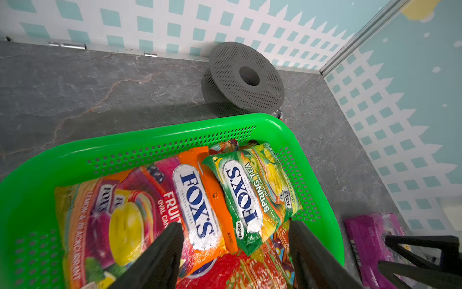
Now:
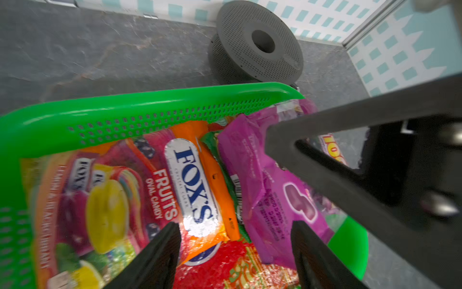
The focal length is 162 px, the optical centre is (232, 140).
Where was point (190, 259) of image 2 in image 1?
[192, 272]
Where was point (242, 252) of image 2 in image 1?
[237, 265]
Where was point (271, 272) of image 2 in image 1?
[262, 282]
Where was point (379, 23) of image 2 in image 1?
[348, 55]
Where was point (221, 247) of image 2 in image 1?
[217, 261]
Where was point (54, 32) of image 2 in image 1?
[67, 73]
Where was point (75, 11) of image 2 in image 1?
[84, 53]
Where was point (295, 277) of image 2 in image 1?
[284, 285]
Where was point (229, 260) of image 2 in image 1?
[225, 273]
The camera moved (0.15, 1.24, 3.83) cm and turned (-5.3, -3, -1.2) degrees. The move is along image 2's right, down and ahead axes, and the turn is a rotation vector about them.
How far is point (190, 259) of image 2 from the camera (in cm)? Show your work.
Match in image 1: (192, 272)
Lens distortion: small, but non-square pixels can throw off triangulation
Depth: about 16.6 cm
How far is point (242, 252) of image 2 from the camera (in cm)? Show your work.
Match in image 1: (237, 265)
Lens distortion: small, but non-square pixels can throw off triangulation
Depth: about 18.6 cm
